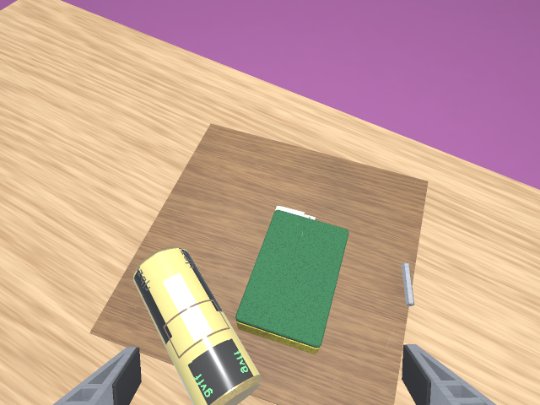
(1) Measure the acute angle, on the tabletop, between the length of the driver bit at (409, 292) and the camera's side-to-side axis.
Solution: 86°.
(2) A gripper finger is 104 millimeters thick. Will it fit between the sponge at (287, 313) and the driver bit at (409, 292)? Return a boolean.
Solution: False
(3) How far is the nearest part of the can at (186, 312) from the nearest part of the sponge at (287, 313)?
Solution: 6 millimeters.
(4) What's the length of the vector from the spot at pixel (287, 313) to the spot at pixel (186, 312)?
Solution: 83 millimeters.
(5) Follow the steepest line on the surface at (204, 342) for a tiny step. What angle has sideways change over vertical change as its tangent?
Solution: 87°.
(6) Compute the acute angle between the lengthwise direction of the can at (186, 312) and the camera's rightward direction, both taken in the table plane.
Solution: 57°.
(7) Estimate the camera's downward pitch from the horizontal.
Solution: 57°.
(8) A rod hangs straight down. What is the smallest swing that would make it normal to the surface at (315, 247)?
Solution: 0°.
